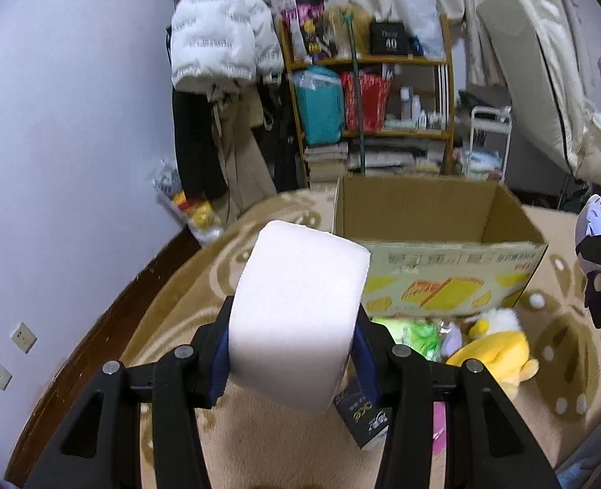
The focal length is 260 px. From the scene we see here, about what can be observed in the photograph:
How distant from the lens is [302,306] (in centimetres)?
9.1

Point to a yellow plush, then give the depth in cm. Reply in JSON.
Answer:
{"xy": [494, 351], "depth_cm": 15.8}

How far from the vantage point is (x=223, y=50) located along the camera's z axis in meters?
0.58

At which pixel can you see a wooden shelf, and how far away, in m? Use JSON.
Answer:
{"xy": [397, 133], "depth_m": 0.963}

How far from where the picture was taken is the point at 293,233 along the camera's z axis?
109mm

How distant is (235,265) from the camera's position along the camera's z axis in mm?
414

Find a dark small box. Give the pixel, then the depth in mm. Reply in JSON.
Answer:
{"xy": [361, 418], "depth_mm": 172}

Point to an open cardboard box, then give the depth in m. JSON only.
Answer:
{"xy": [432, 223], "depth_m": 0.344}

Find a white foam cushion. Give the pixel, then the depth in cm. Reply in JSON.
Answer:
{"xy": [300, 310], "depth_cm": 9.1}

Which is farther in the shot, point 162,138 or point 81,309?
point 162,138

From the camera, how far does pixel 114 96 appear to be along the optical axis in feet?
2.31

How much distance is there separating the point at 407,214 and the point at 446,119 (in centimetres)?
89.4

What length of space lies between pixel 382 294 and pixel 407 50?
1043 mm

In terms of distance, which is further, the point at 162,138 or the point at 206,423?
the point at 162,138

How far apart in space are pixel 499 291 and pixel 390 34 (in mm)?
1022

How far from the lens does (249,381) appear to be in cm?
8.9

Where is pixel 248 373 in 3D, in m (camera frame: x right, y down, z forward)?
(-0.019, 0.049, 0.087)

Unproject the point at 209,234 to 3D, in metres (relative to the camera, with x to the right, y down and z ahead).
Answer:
(-0.426, -0.045, 1.145)

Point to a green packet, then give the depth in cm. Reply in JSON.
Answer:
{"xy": [412, 332], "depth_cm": 22.8}

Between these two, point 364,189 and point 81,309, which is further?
point 81,309

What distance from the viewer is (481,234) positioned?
0.34 meters

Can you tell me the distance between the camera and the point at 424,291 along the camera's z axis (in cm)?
24.0

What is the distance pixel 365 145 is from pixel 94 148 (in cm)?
114.9
